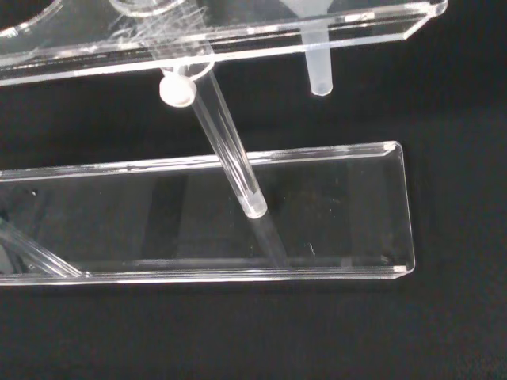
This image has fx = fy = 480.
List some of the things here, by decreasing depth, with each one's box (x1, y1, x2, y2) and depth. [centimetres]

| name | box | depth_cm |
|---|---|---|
| clear acrylic rack | [0, 0, 447, 285] | 33.5 |
| white plastic funnel | [280, 0, 333, 96] | 21.1 |

